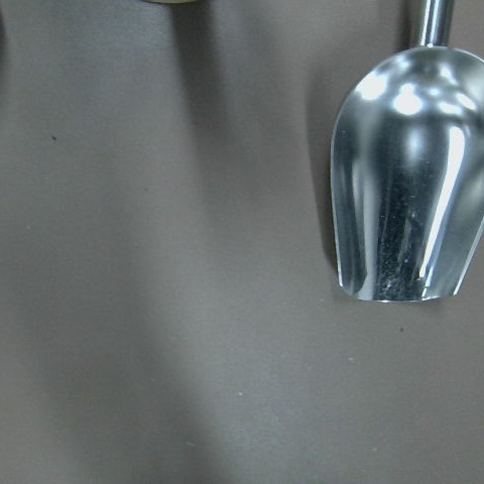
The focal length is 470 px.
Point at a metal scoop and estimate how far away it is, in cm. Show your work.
Pixel: (422, 182)
Endpoints: (363, 299), (457, 49)
Apparent size = sqrt((457 - 363)^2 + (299 - 49)^2) = 267 px
Physical size: about 15.9 cm
Distance = focal length * physical size / apparent size = 470 * 15.9 / 267 = 28.0 cm
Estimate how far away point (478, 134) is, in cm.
27.2
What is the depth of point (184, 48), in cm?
28.8
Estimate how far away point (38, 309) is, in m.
0.31
